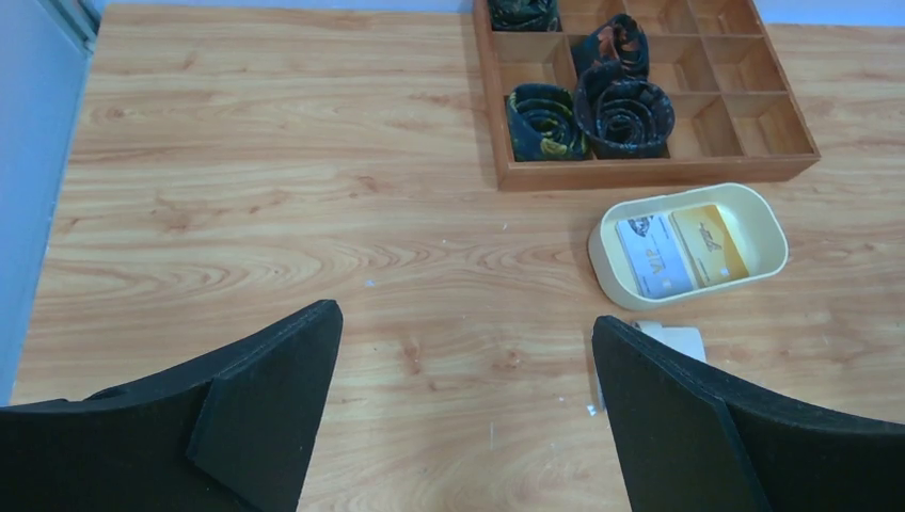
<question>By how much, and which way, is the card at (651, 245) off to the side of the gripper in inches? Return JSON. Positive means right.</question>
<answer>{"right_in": 7.5}</answer>
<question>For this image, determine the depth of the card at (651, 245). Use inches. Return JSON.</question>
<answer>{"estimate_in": 18.5}</answer>
